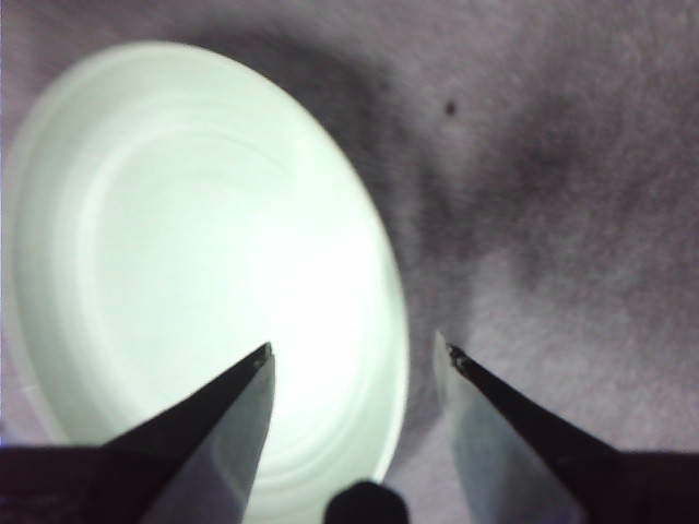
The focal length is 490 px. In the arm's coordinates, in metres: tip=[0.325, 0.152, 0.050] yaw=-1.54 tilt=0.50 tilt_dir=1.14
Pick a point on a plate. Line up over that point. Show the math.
Plate: pixel (190, 224)
Where the gripper would land: (401, 325)
Error right in the image ≈ -0.096 m
Error up in the image ≈ 0.029 m
Image right, in the arm's axes = (cos(yaw), sin(yaw)) = (cos(-1.54), sin(-1.54)) = (0.031, -1.000)
Image up, in the arm's axes = (-sin(yaw), cos(yaw)) = (1.000, 0.031)
Move = error right × image right + error up × image up = -0.096 × (0.031, -1.000) + 0.029 × (1.000, 0.031) = (0.026, 0.097) m
New position = tip + move = (0.325, 0.152) + (0.026, 0.097) = (0.351, 0.249) m
Length of the move = √(0.026² + 0.097²) = 0.100 m
Lined up to begin with (within 0.02 m)? 0.100 ≥ 0.02, so no
